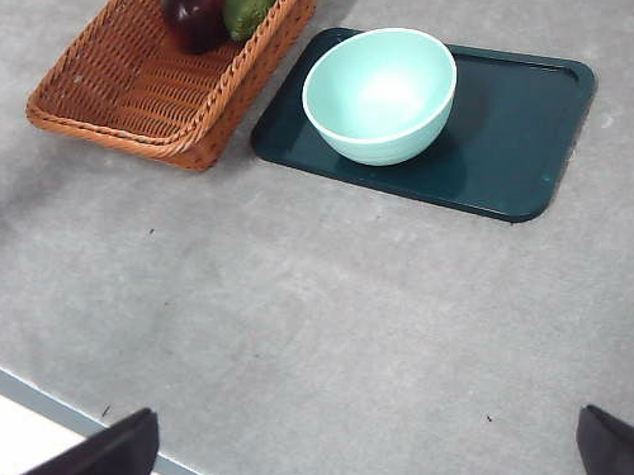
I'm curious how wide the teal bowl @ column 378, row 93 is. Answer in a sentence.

I'd put it at 11.8 centimeters.

